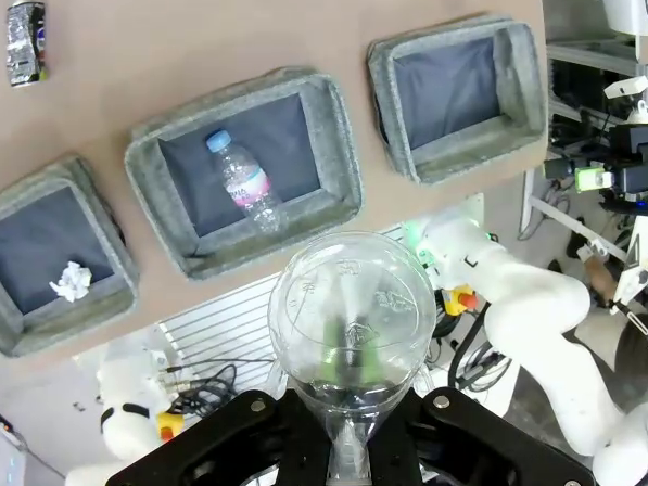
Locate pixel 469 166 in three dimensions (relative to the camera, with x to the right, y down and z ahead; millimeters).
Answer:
(235, -124, 599)

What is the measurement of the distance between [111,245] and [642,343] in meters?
2.688

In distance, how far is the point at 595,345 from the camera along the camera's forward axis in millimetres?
2067

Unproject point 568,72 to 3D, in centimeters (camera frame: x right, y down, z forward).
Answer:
(112.3, -78.9, 144.3)

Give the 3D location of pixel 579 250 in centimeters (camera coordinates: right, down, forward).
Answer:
(187.9, 5.2, 247.5)

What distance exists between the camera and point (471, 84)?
61.3 centimetres

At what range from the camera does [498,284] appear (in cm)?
72.4

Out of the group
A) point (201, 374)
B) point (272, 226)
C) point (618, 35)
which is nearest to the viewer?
point (272, 226)

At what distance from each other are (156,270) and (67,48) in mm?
362

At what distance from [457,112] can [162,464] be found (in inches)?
26.60

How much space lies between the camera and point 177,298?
2.032 ft

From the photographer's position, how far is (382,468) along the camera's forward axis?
8.1 cm

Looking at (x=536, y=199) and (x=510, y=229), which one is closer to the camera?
(x=536, y=199)

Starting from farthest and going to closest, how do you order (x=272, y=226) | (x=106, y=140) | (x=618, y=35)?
(x=618, y=35) > (x=272, y=226) > (x=106, y=140)

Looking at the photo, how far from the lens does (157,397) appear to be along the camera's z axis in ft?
2.437

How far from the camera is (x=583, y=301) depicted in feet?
2.142

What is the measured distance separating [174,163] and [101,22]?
225 mm

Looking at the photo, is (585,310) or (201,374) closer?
(585,310)

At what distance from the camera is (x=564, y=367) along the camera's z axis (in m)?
0.573

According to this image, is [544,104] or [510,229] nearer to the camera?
[544,104]

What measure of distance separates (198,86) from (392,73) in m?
0.263

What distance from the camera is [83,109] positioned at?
43.4cm

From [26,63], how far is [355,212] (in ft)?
1.641
